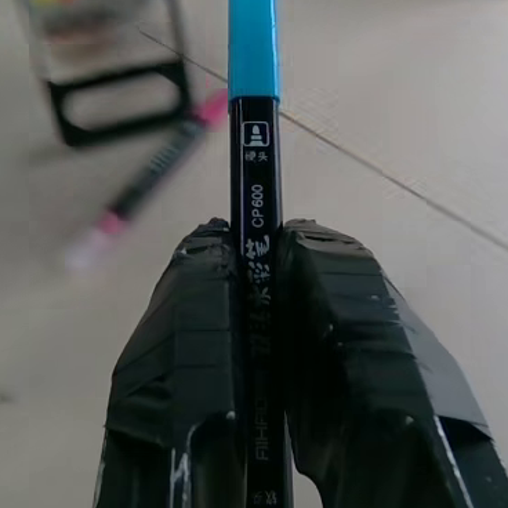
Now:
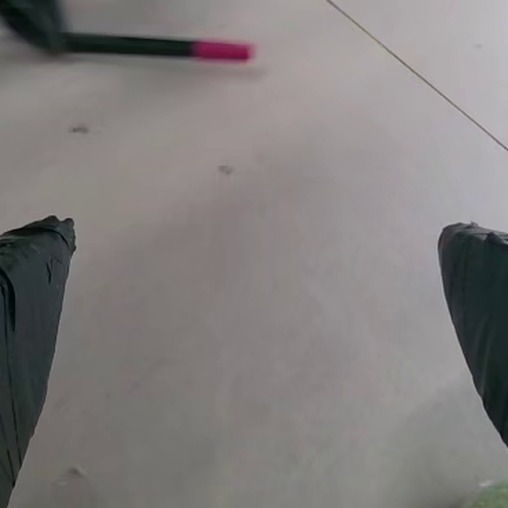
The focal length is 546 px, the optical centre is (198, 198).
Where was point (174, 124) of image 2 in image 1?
hidden
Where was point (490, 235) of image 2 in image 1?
on the gripper
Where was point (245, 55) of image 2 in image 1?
hidden
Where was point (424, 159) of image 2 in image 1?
[472, 339]
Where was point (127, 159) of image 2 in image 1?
[60, 433]
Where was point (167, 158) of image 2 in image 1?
hidden
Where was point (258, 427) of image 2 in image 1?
out of view
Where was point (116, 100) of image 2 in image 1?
[46, 338]
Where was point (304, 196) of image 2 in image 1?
hidden
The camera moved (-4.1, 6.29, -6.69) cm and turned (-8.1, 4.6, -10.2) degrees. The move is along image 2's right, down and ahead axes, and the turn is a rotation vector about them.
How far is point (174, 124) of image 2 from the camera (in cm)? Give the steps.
Match in image 1: hidden, so can't triangulate
Depth ≈ 27.7 cm
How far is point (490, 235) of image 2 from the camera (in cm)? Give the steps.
Match in image 1: it moves with the camera, so can't triangulate
Depth ≈ 8.7 cm
